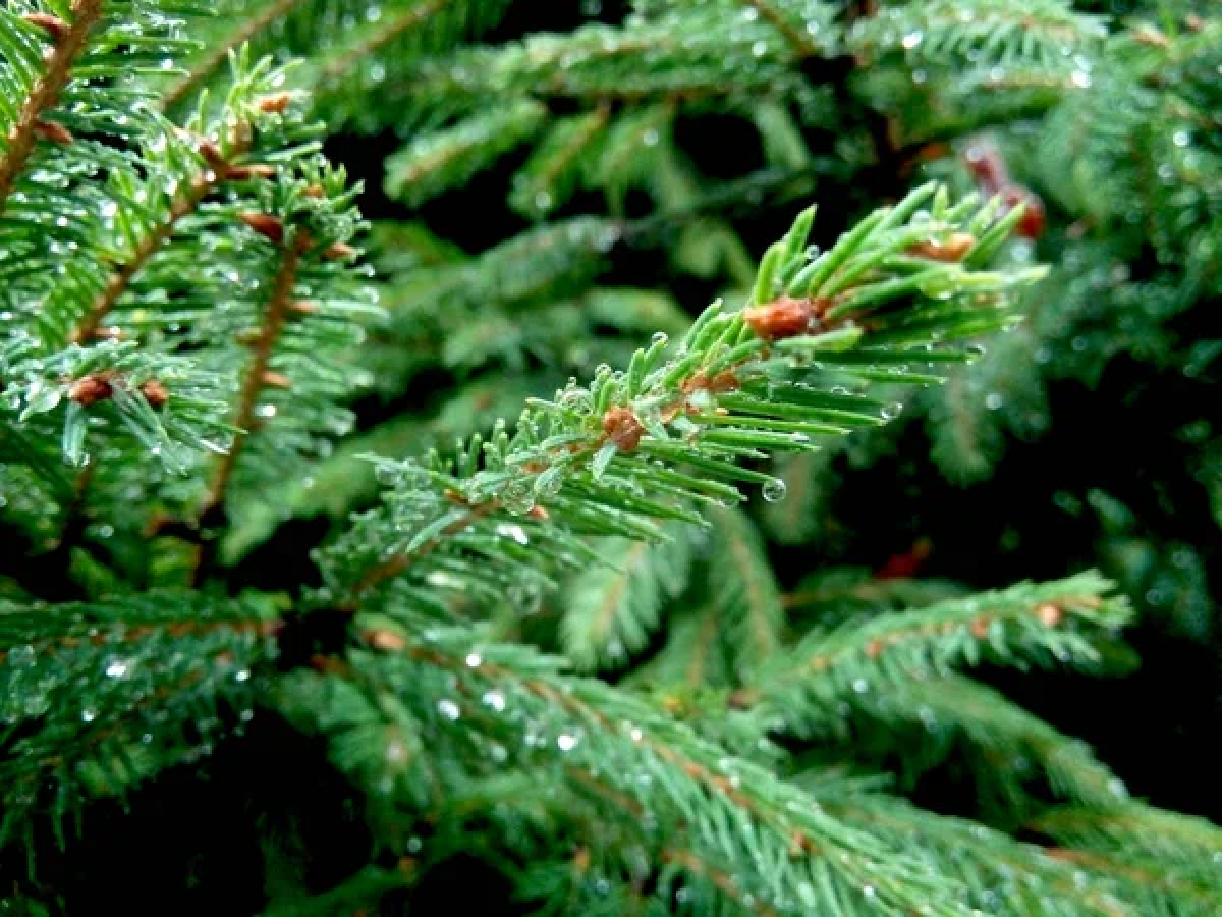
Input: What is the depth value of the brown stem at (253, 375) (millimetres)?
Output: Approximately 255 millimetres
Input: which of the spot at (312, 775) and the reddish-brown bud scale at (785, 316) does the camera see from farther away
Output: The spot at (312, 775)
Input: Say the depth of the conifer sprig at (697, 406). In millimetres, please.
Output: Approximately 181 millimetres
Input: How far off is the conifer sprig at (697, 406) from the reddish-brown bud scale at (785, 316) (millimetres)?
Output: Approximately 15 millimetres
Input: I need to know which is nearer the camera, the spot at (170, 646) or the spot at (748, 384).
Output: The spot at (748, 384)
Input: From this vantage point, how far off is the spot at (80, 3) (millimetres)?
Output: Approximately 194 millimetres
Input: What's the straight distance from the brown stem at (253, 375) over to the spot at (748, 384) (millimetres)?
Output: Approximately 104 millimetres
